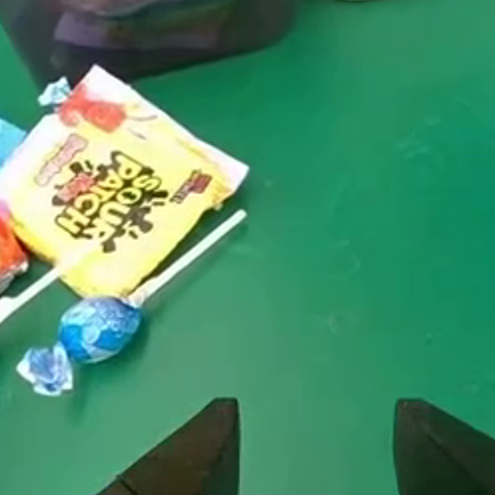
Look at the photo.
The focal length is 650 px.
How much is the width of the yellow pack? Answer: 7.2cm
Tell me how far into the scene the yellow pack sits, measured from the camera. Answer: 23.6cm
